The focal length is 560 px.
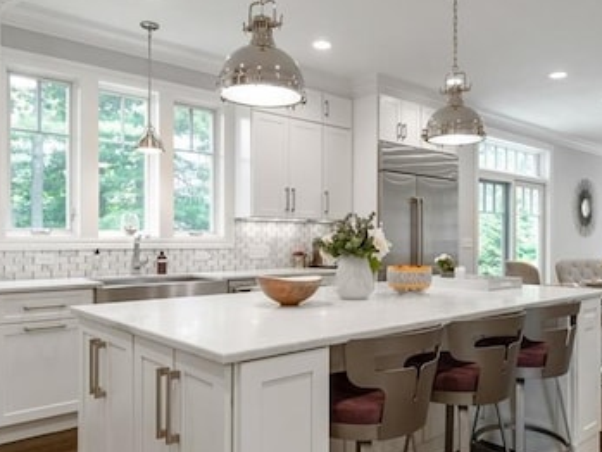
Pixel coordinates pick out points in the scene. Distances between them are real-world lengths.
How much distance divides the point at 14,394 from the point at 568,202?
775cm

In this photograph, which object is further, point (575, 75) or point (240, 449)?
point (575, 75)

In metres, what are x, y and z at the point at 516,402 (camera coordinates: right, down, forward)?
(0.96, 0.78, 2.33)

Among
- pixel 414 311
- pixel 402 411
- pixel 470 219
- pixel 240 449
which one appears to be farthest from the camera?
pixel 470 219

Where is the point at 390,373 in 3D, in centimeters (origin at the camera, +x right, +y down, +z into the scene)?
(28, 47, 172)

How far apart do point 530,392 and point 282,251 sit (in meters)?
3.10

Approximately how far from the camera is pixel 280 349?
1.57 meters

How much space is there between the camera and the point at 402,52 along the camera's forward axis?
15.9 feet

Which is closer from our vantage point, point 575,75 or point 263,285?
point 263,285

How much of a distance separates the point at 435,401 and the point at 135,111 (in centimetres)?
371

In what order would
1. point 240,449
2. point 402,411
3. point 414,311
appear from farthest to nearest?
point 414,311, point 402,411, point 240,449

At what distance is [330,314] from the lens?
2.17 meters

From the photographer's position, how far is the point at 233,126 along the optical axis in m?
5.29

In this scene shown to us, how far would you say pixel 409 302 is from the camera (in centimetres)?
252

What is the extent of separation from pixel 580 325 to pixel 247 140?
3.47 m

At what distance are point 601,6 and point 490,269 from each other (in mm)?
4239

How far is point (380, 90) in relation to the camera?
18.4 ft

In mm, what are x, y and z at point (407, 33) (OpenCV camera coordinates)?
(844, -1477, 4408)

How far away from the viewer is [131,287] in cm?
400

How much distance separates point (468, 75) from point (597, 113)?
253 centimetres

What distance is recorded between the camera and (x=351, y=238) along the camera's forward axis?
2.65m

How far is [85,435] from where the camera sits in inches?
95.8

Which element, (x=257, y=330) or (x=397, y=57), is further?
(x=397, y=57)
